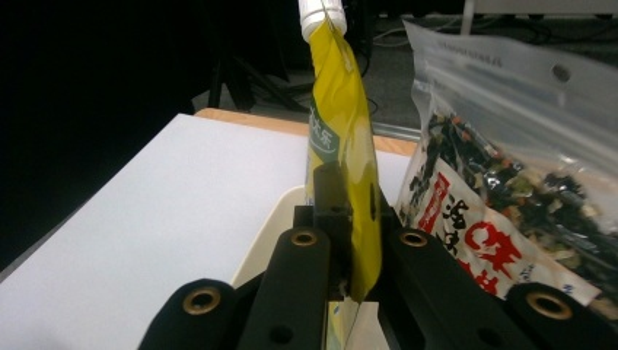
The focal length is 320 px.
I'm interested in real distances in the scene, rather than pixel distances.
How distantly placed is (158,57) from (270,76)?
531mm

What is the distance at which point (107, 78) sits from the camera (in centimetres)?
106.1

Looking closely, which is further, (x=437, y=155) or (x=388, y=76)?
(x=388, y=76)

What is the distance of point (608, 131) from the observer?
0.110 meters

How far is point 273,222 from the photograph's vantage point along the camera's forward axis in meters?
0.284

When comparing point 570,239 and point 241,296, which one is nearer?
point 241,296

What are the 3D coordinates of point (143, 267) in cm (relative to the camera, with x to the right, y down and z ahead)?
(-19.9, 11.2, 38.2)

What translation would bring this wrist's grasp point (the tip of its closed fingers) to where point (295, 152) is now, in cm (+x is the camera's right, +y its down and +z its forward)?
(-2.7, -4.2, 35.1)

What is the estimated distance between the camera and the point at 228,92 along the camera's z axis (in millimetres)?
1569

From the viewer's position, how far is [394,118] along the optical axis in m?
1.398

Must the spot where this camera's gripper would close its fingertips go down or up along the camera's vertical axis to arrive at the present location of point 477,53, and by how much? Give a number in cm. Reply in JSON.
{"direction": "up", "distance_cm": 6.9}

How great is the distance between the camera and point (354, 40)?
5.563 ft

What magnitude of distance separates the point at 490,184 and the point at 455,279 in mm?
116

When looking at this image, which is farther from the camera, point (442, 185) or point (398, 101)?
point (398, 101)

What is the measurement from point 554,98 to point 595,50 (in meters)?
1.839

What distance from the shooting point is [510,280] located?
0.493ft

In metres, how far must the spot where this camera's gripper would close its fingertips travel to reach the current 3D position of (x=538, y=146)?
0.096

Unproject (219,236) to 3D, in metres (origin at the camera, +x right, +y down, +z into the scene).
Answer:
(-0.109, 0.076, 0.391)

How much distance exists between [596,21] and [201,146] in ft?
6.662

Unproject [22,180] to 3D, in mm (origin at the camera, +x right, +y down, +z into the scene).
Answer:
(-783, 13, 862)

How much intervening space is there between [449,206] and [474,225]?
0.020m

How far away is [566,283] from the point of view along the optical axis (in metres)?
0.128

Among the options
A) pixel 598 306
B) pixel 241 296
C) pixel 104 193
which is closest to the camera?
pixel 241 296

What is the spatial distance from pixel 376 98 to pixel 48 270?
1.381 meters

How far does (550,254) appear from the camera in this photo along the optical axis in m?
0.132

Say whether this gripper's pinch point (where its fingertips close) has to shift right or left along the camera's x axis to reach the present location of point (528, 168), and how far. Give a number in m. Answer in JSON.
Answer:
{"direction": "right", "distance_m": 0.090}

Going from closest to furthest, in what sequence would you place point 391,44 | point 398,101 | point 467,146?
point 467,146
point 398,101
point 391,44
